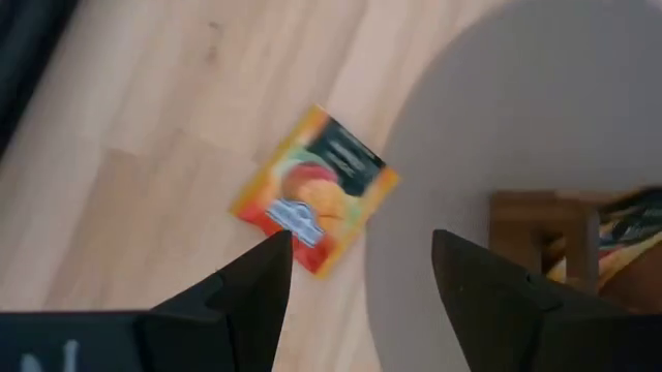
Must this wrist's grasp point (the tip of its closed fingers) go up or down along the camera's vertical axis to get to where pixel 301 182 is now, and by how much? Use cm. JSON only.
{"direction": "up", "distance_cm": 2.3}

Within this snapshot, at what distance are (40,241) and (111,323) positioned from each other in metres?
0.17

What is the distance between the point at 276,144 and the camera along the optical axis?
183 millimetres

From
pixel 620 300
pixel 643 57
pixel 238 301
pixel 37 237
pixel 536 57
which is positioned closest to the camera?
pixel 238 301

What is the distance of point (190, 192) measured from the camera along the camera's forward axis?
0.566ft

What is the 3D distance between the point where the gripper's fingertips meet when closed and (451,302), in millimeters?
31

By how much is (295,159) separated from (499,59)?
15.0cm

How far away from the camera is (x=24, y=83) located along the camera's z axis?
15.2 centimetres

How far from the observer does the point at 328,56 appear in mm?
190

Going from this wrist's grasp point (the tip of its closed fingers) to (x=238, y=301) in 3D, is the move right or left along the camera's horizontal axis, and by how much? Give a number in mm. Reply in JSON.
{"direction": "left", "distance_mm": 28}

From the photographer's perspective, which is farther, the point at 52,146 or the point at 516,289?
the point at 52,146

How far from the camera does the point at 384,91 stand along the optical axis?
19.8 centimetres

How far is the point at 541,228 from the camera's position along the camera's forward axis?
0.595ft

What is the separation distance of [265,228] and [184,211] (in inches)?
1.65

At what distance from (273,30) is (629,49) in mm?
259

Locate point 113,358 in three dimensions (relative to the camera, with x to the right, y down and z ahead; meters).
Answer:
(-0.023, 0.018, 0.034)

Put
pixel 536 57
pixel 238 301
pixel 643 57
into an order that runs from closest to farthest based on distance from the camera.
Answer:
1. pixel 238 301
2. pixel 536 57
3. pixel 643 57

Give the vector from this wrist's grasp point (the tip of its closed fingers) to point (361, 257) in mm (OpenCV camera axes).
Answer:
(6, 21, 85)

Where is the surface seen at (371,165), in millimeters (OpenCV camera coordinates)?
(22, -13, 192)

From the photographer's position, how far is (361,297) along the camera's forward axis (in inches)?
7.65

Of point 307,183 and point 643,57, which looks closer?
point 307,183

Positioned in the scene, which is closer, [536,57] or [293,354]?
[293,354]

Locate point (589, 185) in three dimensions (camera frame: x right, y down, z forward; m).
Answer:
(0.181, -0.002, 0.235)

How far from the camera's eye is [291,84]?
0.18 meters

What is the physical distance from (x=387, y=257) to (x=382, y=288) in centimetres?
1.8

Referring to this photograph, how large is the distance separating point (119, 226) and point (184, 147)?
0.05 metres

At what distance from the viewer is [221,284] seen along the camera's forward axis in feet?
0.23
